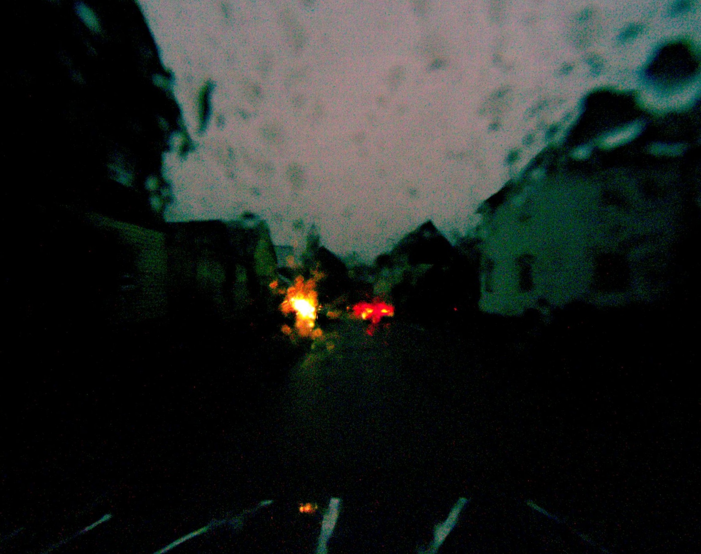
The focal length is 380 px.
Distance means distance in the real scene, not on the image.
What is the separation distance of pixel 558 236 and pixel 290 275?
3733 cm

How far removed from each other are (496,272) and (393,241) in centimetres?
2341

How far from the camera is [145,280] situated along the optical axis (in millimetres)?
10809

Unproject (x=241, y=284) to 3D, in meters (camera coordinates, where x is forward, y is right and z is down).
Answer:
(20.74, -6.09, 0.42)

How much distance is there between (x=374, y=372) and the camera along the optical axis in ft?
30.9

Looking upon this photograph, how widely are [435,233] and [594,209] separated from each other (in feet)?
98.7

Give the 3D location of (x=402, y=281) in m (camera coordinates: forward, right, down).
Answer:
(41.71, 5.54, 0.53)

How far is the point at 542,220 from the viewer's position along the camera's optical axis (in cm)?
1283

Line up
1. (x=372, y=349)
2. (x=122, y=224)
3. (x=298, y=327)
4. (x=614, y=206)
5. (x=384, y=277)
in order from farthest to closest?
(x=384, y=277)
(x=298, y=327)
(x=372, y=349)
(x=614, y=206)
(x=122, y=224)

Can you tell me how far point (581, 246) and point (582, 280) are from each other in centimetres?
106

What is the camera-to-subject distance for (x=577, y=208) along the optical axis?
12.2 m

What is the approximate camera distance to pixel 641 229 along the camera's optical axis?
11.6 m

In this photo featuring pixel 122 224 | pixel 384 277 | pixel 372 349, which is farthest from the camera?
pixel 384 277

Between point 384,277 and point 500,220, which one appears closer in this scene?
point 500,220

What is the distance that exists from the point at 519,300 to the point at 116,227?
13374 mm

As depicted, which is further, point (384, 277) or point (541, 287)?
point (384, 277)

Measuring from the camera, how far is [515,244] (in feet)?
48.9

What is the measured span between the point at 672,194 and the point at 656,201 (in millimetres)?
394

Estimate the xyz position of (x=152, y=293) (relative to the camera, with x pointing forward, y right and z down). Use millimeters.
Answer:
(11212, -6014, 511)

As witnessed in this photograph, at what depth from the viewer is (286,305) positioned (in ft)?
130

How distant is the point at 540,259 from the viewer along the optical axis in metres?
12.9

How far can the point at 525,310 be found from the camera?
1385cm

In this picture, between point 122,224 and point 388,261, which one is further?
point 388,261
